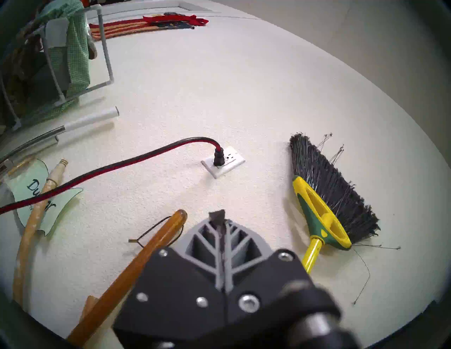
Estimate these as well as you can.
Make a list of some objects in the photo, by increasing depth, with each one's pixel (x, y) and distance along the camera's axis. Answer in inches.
- brown wooden handle: [110, 299], 8.9 in
- light wooden stick: [91, 300], 9.3 in
- yellow and green broom: [346, 213], 16.2 in
- white tube: [112, 112], 18.0 in
- white electrical outlet: [232, 159], 19.1 in
- red striped cloth: [112, 29], 36.2 in

